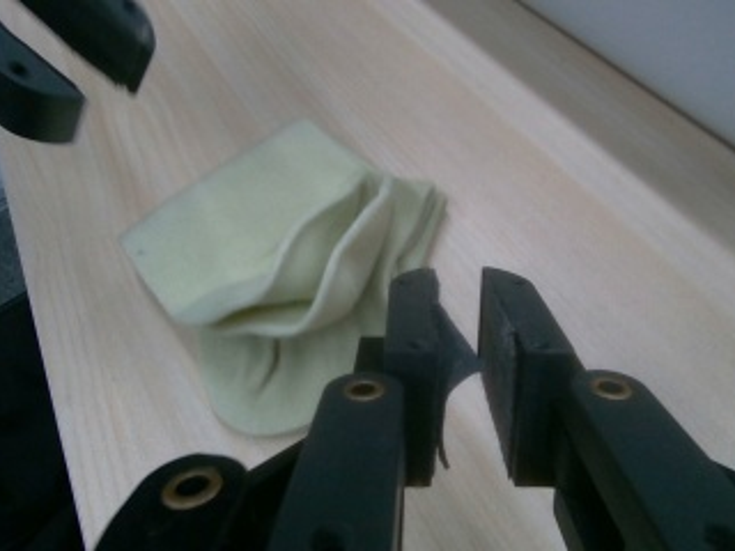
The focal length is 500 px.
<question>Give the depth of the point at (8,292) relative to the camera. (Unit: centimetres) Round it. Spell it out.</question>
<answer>one hundred thirteen centimetres</answer>
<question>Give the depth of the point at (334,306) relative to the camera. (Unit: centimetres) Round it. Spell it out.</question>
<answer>sixteen centimetres</answer>
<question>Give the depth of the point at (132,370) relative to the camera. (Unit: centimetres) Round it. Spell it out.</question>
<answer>eighteen centimetres</answer>
